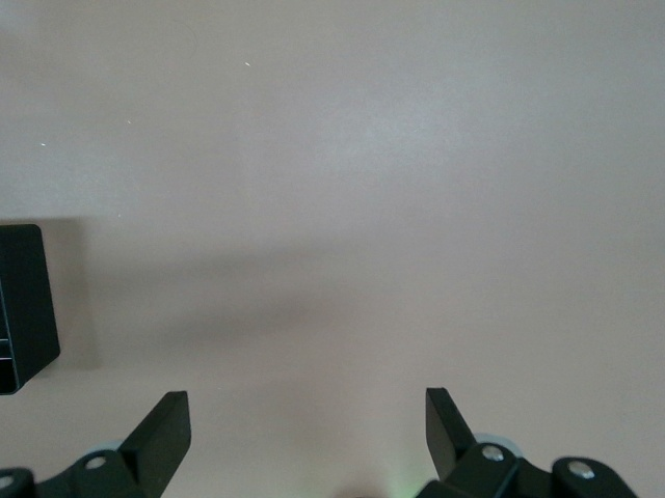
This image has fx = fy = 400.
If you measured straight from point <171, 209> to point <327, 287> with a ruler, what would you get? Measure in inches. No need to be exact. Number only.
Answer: 11
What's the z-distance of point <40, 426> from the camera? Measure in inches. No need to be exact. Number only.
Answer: 27
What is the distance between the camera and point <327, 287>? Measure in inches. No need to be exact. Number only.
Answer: 25
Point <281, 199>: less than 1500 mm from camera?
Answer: Yes.
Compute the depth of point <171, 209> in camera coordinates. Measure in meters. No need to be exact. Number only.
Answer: 0.62
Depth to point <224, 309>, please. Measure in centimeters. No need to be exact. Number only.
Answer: 64
